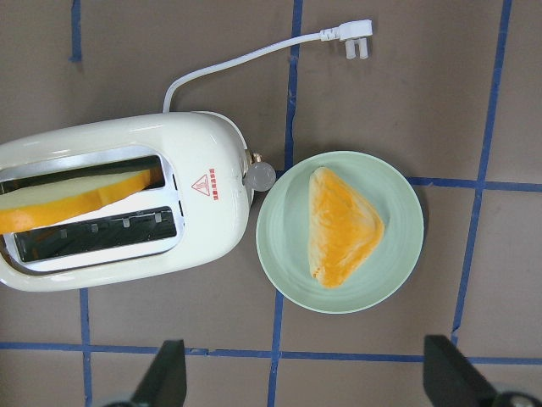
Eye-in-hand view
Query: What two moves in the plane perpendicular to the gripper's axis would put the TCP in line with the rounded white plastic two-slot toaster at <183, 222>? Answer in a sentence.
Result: The alignment correction needed for the rounded white plastic two-slot toaster at <183, 222> in the gripper frame is 8.5 cm left and 2.8 cm up.
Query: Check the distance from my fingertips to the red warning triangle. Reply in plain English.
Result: Straight-line range from the fingertips to the red warning triangle: 17.9 cm.
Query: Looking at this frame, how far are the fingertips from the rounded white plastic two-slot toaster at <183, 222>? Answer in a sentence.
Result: Right now, the rounded white plastic two-slot toaster at <183, 222> is 18.5 cm from the gripper tips.
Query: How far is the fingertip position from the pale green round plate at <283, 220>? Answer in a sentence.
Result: The Euclidean distance from the gripper fingertips to the pale green round plate is 31.8 cm.
